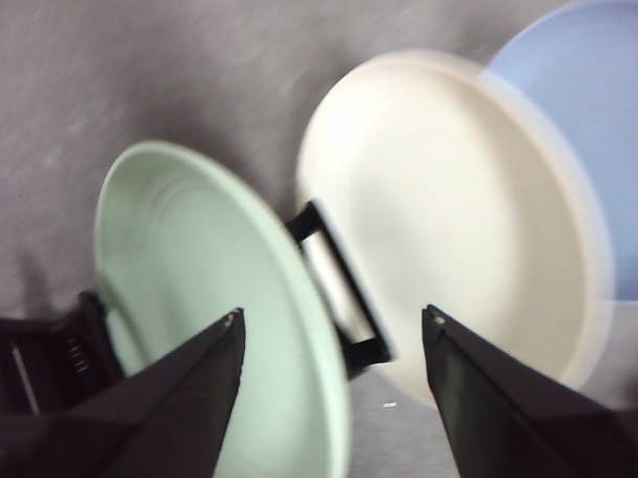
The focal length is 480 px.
Project the fingertip-to-green plate at column 192, row 249 vector onto the approach axis: how long is it?
Answer:
Approximately 0.129 m
teleop check: sideways distance from claw to the green plate at column 192, row 249?
Answer:
Left: 0.076 m
